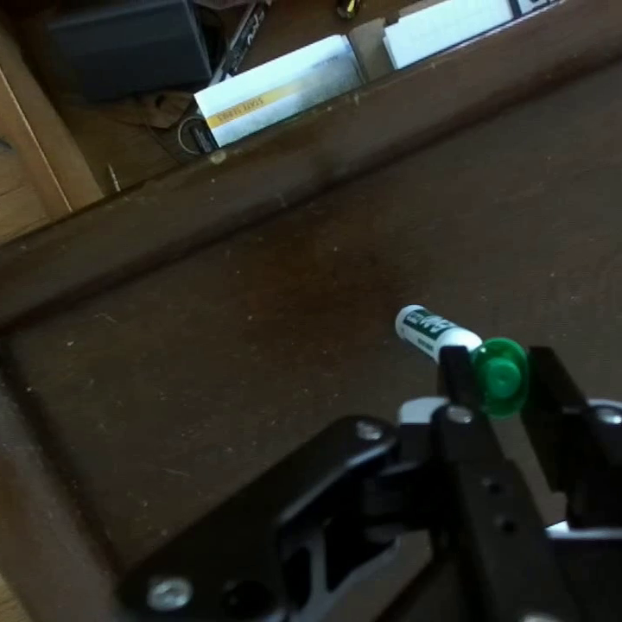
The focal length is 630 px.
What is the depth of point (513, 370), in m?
0.160
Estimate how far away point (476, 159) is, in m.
0.303
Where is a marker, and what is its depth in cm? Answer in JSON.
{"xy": [427, 331], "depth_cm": 26.6}
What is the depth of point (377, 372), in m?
0.310
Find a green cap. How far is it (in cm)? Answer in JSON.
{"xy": [500, 377], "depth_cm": 16.0}
